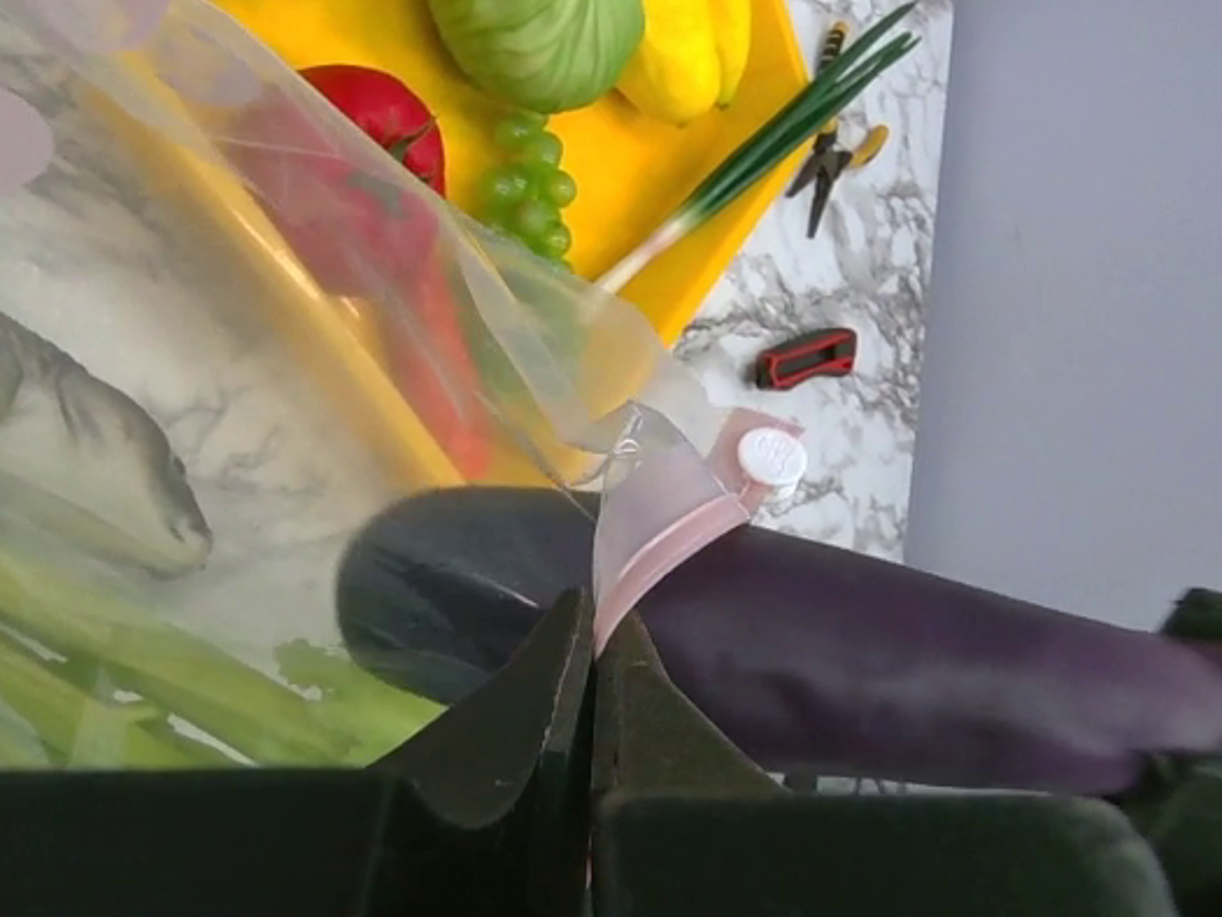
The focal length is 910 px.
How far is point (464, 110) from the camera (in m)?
0.431
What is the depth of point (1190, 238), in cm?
78.9
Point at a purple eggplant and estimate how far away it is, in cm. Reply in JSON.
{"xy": [841, 662], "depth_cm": 16.2}
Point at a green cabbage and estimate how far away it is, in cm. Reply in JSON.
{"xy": [541, 19], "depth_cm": 37.0}
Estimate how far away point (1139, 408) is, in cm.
81.3
